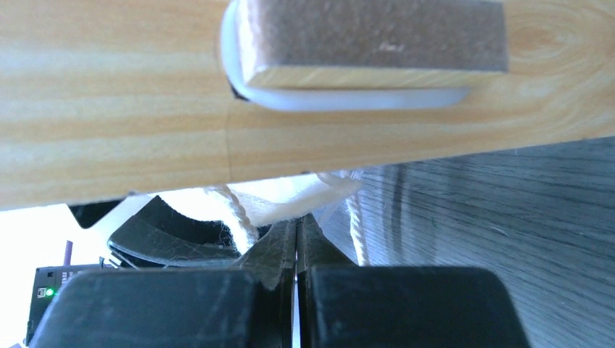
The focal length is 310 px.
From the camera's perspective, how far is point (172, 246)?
188 mm

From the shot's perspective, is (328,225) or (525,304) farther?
(328,225)

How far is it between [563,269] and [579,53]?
0.201 feet

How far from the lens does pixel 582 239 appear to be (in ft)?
0.280

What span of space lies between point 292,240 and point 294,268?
20 mm

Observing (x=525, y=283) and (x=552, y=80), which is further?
(x=525, y=283)

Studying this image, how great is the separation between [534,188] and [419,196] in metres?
0.051

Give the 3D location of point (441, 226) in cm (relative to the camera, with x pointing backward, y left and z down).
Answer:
(-13.2, -5.8, 2.1)

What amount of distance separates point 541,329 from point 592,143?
60mm

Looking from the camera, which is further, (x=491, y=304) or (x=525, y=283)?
(x=525, y=283)

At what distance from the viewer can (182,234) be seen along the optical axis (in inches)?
7.72

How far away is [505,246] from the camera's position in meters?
0.107

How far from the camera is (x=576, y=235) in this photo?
8.7cm

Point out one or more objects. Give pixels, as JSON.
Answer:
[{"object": "cream ruffle", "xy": [290, 199]}]

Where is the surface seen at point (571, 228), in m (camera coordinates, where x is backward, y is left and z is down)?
(-0.087, -0.075, 0.014)

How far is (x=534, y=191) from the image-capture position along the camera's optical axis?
0.096 metres

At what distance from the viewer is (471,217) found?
0.387 feet

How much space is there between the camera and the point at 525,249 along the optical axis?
0.100 m
